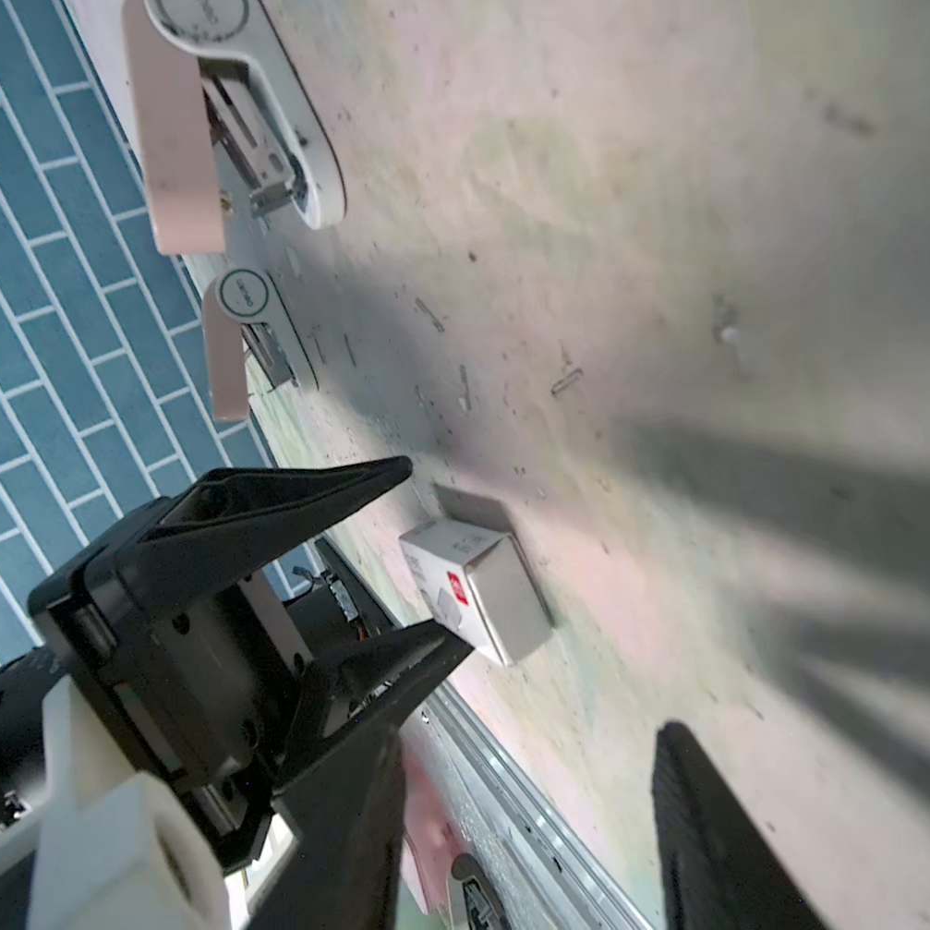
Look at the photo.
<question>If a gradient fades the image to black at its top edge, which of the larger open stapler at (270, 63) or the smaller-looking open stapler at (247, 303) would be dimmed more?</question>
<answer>the larger open stapler</answer>
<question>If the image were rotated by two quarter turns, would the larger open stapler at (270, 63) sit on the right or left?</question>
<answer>right</answer>
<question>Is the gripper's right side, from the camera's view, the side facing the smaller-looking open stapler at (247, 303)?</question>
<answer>no</answer>
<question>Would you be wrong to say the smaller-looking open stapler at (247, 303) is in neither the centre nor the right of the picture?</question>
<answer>no</answer>
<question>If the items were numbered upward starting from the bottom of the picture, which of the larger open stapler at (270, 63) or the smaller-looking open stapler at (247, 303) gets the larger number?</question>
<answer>the larger open stapler</answer>
